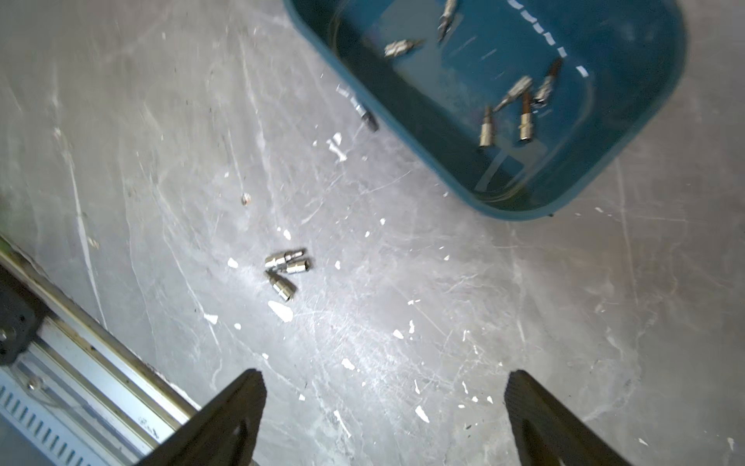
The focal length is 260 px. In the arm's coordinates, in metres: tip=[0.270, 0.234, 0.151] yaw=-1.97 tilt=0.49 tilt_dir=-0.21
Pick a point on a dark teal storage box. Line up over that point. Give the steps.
Dark teal storage box: pixel (428, 91)
Where the gripper would land: (398, 296)
Error right in the image ≈ 0.027 m
Error up in the image ≈ 0.171 m
Image right, in the arm's axes = (cos(yaw), sin(yaw)) = (cos(-1.97), sin(-1.97)) = (-0.389, -0.921)
Image up, in the arm's axes = (-sin(yaw), cos(yaw)) = (0.921, -0.389)
Move = error right · image right + error up · image up = 0.027 · (-0.389, -0.921) + 0.171 · (0.921, -0.389) = (0.147, -0.091) m
Goal = tip + move = (0.270, 0.234) + (0.147, -0.091) = (0.417, 0.143) m
Distance to move = √(0.147² + (-0.091)²) = 0.173 m
Lined up before moving (within 0.02 m)? 0.173 ≥ 0.02, so no
